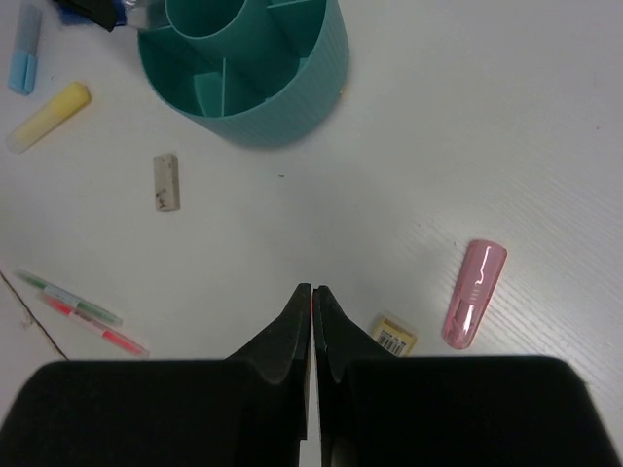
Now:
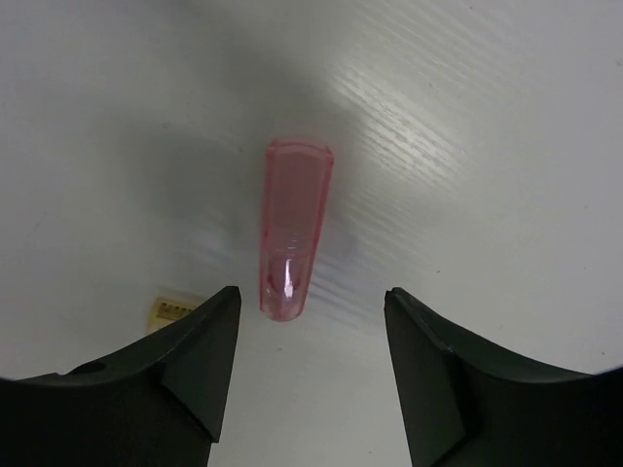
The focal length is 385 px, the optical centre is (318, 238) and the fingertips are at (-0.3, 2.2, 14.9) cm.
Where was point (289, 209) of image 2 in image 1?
[477, 275]
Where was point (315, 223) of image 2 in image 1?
[490, 287]
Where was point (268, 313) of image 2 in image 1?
[447, 341]
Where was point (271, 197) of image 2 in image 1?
[468, 267]
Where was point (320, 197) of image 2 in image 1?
[496, 273]
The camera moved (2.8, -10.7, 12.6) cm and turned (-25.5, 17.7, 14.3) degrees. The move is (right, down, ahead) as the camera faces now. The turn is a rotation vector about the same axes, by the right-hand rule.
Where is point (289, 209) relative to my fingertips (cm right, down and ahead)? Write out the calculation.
In image 1: (477, 275)
Lens distortion: small
Without the rotation = (477, 275) rotated by (25.5, -17.7, -14.3) degrees = (338, 75)
Disparity in y = 75 − 209 = -134 px
Pixels from centre = 75 − 238 = -163 px
Depth = (focal length × move down − pixels from centre × move ahead) ÷ disparity = (385 × (-10.7) − (-163) × 12.6) ÷ (-134) = (-4119.5 − (-2053.8)) ÷ (-134) = -2065.7 ÷ (-134) = 15.4 cm
Right of the camera = (x − centre x) × depth ÷ focal length = (289 − 318) × 15.4 ÷ 385 = -1.2 cm
Down from the camera = (y − centre y) × depth ÷ focal length = (209 − 238) × 15.4 ÷ 385 = -1.2 cm
From the fingertips = (right, down, depth) − fingertips = (-1.2, -1.2, 15.4) − (-0.3, 2.2, 14.9) = (-0.9, -3.4, 0.5) cm
If I closed now, would that point be between the fingertips? no
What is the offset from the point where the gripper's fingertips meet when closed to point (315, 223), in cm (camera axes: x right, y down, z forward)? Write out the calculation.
In image 1: (490, 287)
Lens distortion: small
Without the rotation = (490, 287) rotated by (25.5, -17.7, -14.3) degrees = (352, 85)
Disparity in y = 85 − 223 = -138 px
Pixels from centre = 85 − 238 = -153 px
Depth = (focal length × move down − pixels from centre × move ahead) ÷ disparity = (385 × (-10.7) − (-153) × 12.6) ÷ (-138) = (-4119.5 − (-1927.8)) ÷ (-138) = -2191.7 ÷ (-138) = 15.9 cm
Right of the camera = (x − centre x) × depth ÷ focal length = (315 − 318) × 15.9 ÷ 385 = -0.1 cm
Down from the camera = (y − centre y) × depth ÷ focal length = (223 − 238) × 15.9 ÷ 385 = -0.6 cm
From the fingertips = (right, down, depth) − fingertips = (-0.1, -0.6, 15.9) − (-0.3, 2.2, 14.9) = (0.2, -2.8, 1.0) cm
If I closed now, would that point be between the fingertips? no
